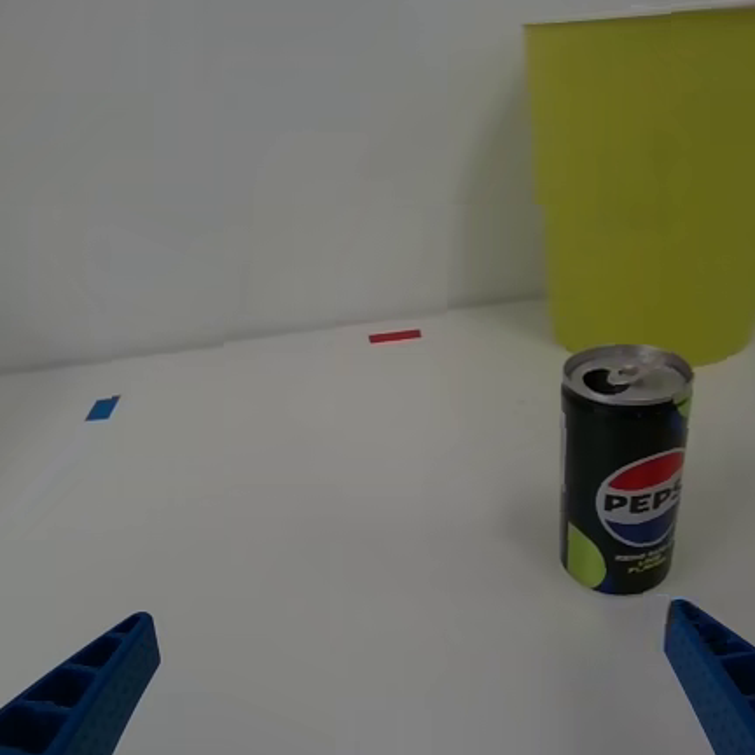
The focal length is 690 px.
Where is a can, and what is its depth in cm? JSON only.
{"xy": [624, 434], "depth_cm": 26.8}
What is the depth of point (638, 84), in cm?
39.7
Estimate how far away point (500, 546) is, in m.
0.354
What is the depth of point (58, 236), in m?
0.577
